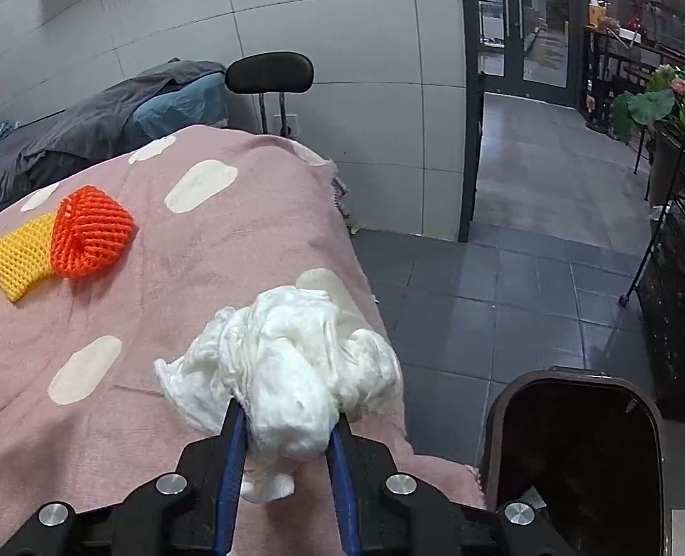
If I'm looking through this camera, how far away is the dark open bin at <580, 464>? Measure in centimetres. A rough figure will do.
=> Roughly 41 centimetres from the viewpoint.
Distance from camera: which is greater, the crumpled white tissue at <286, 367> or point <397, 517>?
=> My answer is the crumpled white tissue at <286, 367>.
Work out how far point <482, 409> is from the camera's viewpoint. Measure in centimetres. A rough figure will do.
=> It's roughly 90 centimetres from the lens.
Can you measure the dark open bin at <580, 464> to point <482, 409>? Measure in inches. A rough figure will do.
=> Looks like 20 inches.
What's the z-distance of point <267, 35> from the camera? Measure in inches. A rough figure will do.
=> Close to 44 inches.
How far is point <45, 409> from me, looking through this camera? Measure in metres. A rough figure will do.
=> About 0.19 metres from the camera.
